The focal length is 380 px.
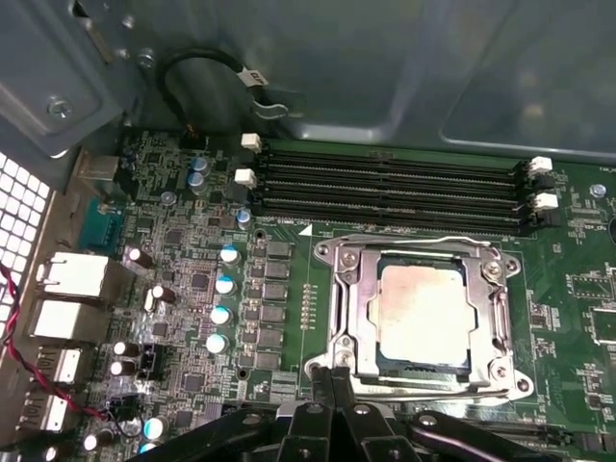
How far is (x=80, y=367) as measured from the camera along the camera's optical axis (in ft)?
0.524

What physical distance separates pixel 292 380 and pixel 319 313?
1.28 inches

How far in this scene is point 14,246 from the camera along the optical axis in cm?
14.2

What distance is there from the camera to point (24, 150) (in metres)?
0.142

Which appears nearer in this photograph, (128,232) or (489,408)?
(489,408)

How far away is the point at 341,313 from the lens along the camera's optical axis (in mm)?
177

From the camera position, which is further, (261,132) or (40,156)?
(261,132)

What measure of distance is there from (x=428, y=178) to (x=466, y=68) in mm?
60

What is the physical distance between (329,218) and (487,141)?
0.095 metres

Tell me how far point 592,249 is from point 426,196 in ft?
0.293

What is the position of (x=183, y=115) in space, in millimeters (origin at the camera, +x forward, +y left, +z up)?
(189, 61, 60)

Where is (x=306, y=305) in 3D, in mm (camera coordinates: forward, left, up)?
(182, 0, -33)

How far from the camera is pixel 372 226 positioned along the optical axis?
0.196 meters

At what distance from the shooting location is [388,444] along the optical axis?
0.087m

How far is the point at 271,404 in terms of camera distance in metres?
0.167

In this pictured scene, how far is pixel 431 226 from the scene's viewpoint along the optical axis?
195mm

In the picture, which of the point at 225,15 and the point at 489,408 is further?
the point at 489,408

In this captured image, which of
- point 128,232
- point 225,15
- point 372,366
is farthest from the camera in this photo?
point 128,232

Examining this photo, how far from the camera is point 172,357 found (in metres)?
0.173

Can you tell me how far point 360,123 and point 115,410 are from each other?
0.174 m

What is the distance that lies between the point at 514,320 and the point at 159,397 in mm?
168

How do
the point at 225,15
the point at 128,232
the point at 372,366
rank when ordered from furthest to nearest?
the point at 128,232, the point at 372,366, the point at 225,15

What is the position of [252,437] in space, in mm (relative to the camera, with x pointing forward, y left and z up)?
(95, 14, -51)
